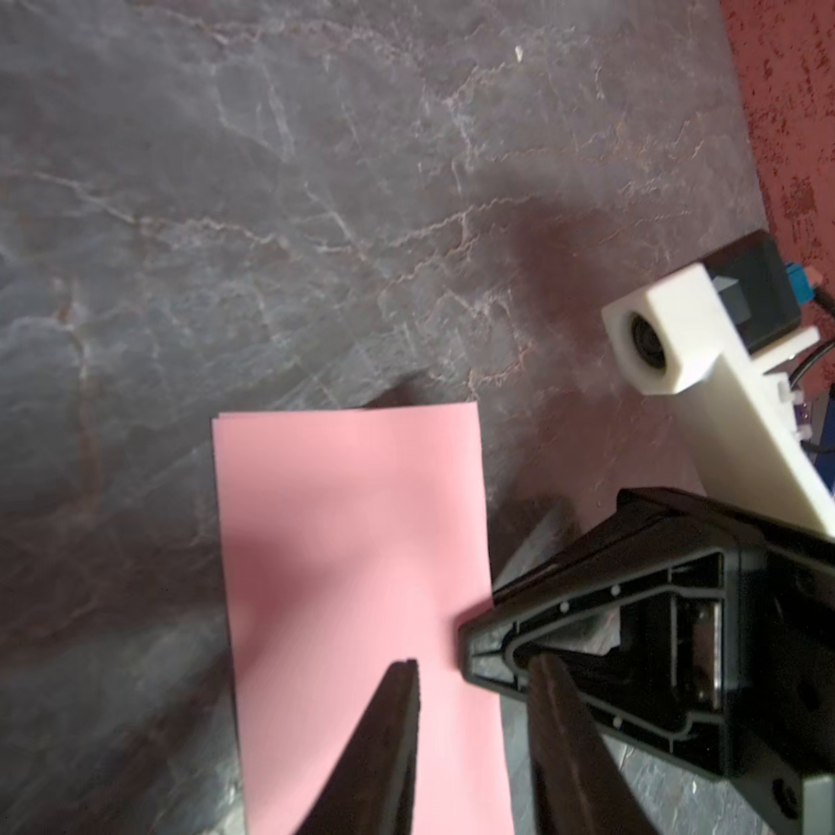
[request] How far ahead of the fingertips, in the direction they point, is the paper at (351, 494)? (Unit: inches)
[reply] 1.7
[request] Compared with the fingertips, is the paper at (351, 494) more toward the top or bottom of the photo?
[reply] top
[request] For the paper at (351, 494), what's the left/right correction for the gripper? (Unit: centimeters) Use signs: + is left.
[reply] +3.4
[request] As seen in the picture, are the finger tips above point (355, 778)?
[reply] yes
